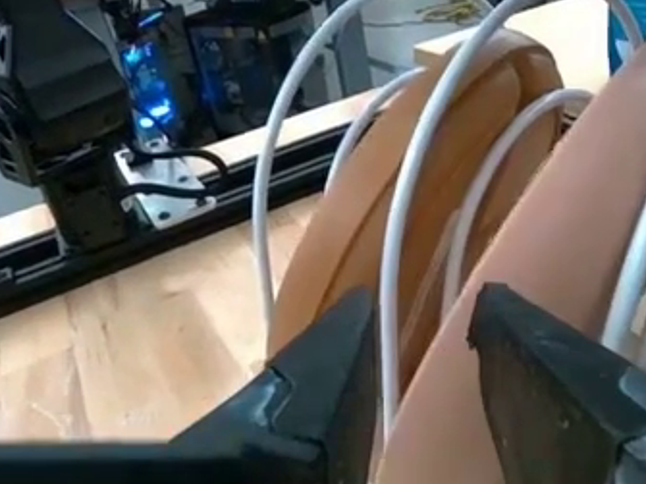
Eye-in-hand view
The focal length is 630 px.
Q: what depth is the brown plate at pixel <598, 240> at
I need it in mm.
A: 138 mm
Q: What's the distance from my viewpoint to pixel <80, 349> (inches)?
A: 16.5 in
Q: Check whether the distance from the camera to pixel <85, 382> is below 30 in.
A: Yep
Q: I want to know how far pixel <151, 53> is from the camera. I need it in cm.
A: 220.7 cm
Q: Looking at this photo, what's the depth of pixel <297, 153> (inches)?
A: 22.8 in
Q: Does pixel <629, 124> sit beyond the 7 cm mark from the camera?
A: Yep
